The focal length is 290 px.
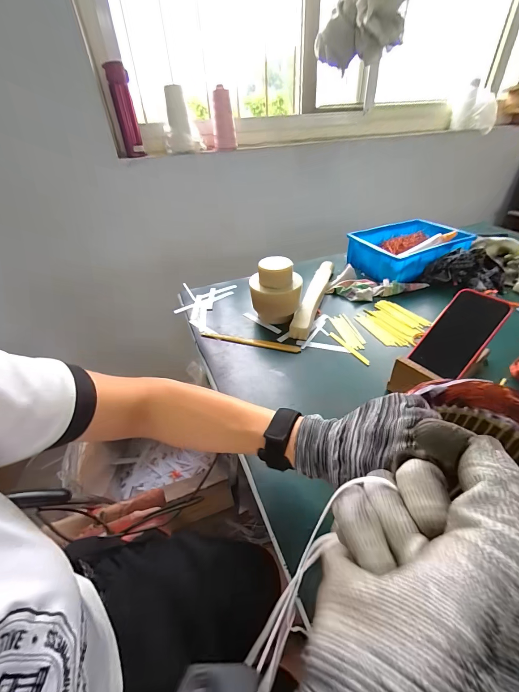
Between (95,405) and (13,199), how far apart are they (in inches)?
73.30

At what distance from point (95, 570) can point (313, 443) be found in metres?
0.340

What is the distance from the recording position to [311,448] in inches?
10.64

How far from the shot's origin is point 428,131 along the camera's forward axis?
1.268 metres

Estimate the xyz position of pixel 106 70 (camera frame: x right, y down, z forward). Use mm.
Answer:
(-395, -710, 749)

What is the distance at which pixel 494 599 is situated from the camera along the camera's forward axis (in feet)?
0.270

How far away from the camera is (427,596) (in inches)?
3.48

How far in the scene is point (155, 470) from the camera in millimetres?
949

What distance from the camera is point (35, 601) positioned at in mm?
178

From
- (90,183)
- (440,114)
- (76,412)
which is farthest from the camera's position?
(90,183)

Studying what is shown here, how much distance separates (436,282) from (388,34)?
0.696 metres

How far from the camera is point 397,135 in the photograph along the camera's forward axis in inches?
48.70

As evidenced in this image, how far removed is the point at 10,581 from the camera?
17.6cm

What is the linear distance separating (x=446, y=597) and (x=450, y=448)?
0.063 meters

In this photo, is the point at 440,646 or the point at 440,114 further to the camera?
the point at 440,114

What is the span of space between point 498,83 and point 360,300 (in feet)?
4.826

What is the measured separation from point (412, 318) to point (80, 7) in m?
1.011

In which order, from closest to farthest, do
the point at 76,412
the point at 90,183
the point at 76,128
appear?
1. the point at 76,412
2. the point at 76,128
3. the point at 90,183

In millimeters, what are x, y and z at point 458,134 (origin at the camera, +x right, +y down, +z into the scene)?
(906, -961, 1322)

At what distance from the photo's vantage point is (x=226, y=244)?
1840 mm

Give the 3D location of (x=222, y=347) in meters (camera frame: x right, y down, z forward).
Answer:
(-0.075, 0.003, 0.591)

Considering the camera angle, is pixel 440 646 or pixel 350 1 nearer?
pixel 440 646

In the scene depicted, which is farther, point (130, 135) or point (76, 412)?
point (130, 135)
